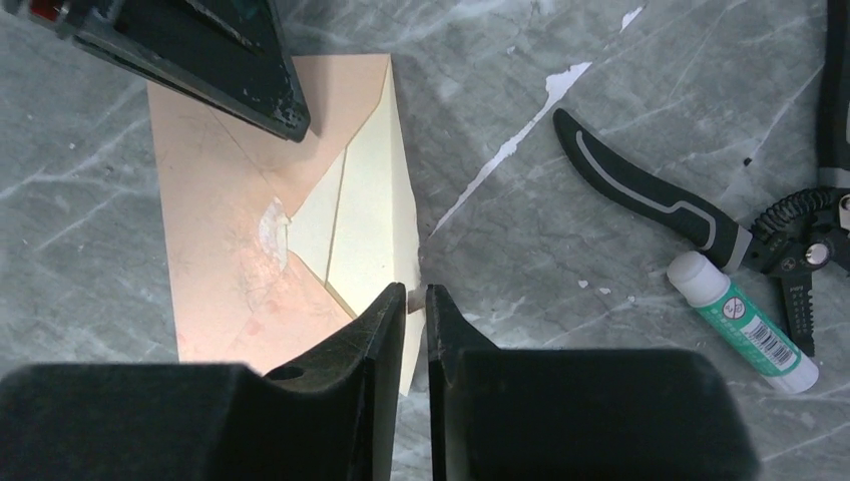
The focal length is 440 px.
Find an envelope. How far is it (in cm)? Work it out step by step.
Position in the image: (291, 214)
Opposite edges: (165, 228), (413, 199)
Size in pixels = √((413 − 165)² + (228 − 199)²) = 250 px
Actual size ≈ 12.4 cm
Distance from the camera = focal length × actual size / size in pixels = 440 × 12.4 / 250 = 21.8 cm
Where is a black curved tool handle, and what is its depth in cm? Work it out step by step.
Position in the image: (639, 190)
Opposite edges: (558, 136), (744, 254)
Size in pixels = √((744 − 558)² + (254 − 136)²) = 220 px
Actual size ≈ 9.6 cm
Distance from the camera = focal length × actual size / size in pixels = 440 × 9.6 / 220 = 19.2 cm
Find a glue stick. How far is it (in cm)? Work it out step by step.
Position in the image: (710, 291)
Opposite edges: (676, 258), (807, 388)
Size in pixels = √((807 − 676)² + (388 − 258)²) = 185 px
Actual size ≈ 8.1 cm
Distance from the camera = focal length × actual size / size in pixels = 440 × 8.1 / 185 = 19.3 cm
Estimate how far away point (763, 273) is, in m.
0.19
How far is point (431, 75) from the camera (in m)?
0.19
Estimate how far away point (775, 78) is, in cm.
18.3
